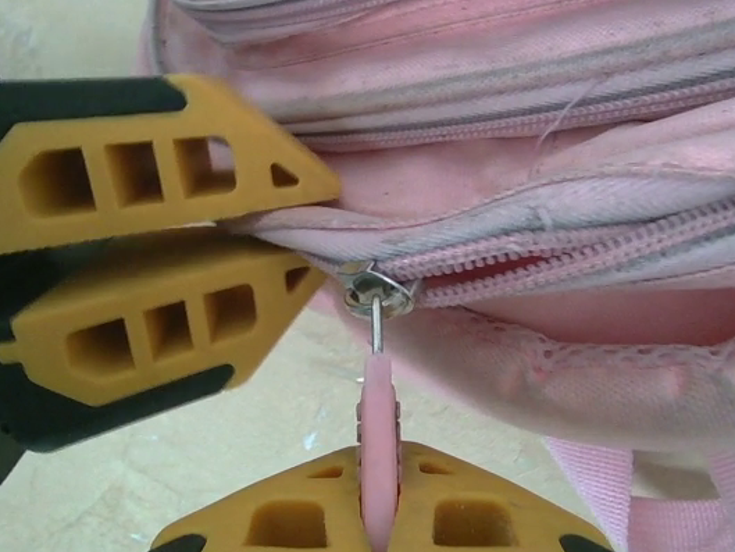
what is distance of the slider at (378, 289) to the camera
0.098 metres
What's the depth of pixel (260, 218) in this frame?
0.098 metres
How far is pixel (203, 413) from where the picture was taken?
0.263 metres
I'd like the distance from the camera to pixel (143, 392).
0.093 metres
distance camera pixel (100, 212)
0.083 metres
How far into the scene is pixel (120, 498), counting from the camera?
0.279 metres
